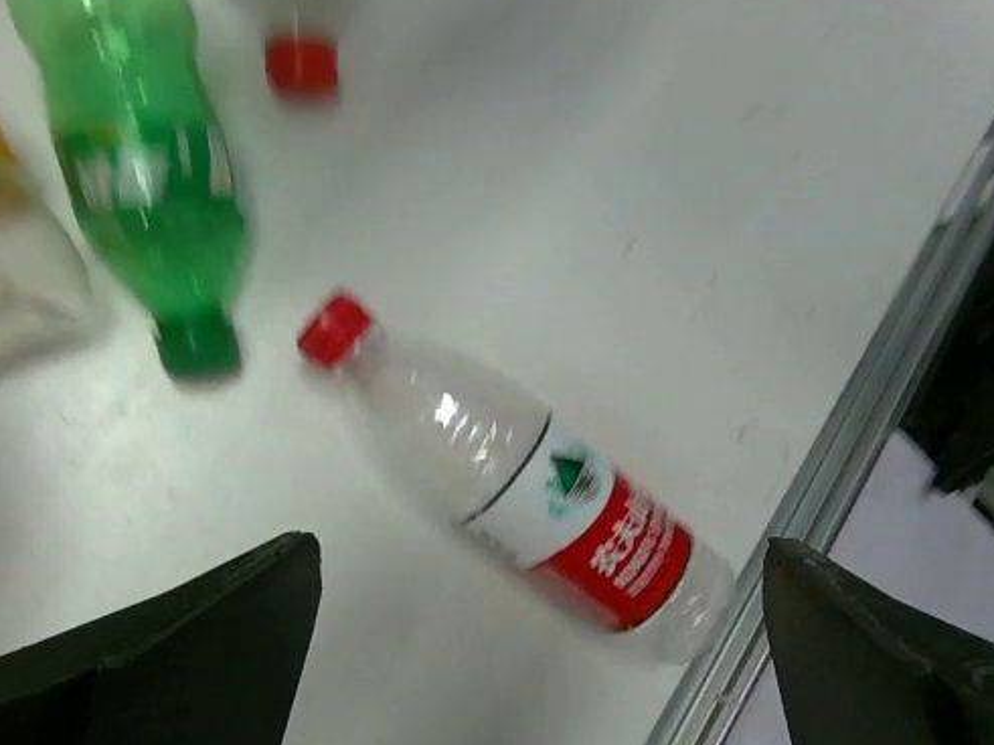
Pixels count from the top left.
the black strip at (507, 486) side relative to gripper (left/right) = left
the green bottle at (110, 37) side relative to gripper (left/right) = left
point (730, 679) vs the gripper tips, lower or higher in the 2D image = lower
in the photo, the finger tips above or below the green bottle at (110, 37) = below
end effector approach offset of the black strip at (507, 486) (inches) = 4.7
